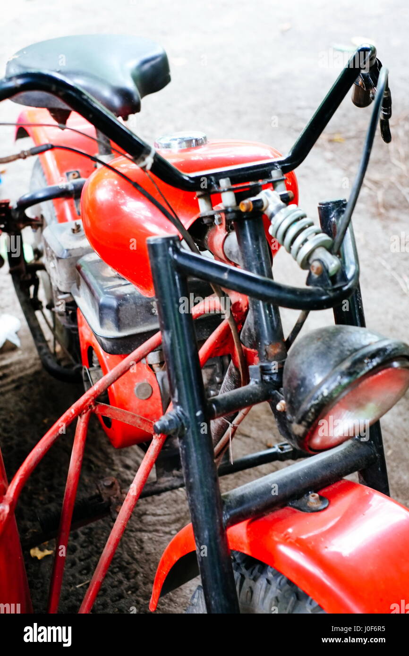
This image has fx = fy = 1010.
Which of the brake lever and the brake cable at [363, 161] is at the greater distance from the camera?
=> The brake lever
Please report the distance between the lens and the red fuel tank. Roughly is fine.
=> 136 cm
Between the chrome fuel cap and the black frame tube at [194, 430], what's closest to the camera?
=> The black frame tube
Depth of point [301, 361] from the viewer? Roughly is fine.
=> 113 cm
